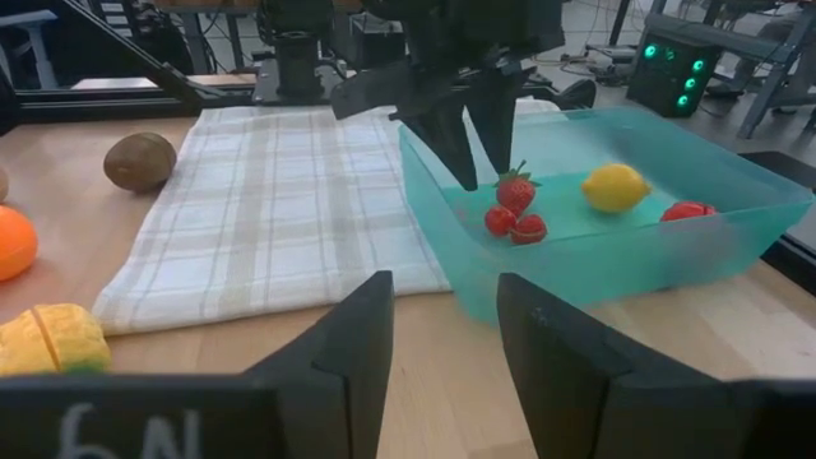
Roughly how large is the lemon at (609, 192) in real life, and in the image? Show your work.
Actual size ~ 4.6 cm
Endpoints: (594, 208), (633, 169)
Apparent size = sqrt((633 - 594)**2 + (208 - 169)**2) = 55 px
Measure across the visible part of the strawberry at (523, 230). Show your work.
Actual size ~ 2.8 cm
Endpoints: (510, 234), (545, 225)
Apparent size = sqrt((545 - 510)**2 + (234 - 225)**2) = 36 px
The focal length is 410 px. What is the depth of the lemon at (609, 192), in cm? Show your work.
Depth = focal length * actual size / apparent size = 410 * 4.6 / 55 = 34.3 cm
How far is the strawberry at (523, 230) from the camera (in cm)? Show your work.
Depth = focal length * actual size / apparent size = 410 * 2.8 / 36 = 31.9 cm
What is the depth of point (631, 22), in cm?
386.1
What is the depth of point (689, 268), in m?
0.287
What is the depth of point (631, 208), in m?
0.360
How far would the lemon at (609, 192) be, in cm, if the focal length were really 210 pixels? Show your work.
Depth = focal length * actual size / apparent size = 210 * 4.6 / 55 = 17.6 cm
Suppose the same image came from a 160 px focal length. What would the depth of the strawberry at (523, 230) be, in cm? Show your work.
Depth = focal length * actual size / apparent size = 160 * 2.8 / 36 = 12.4 cm
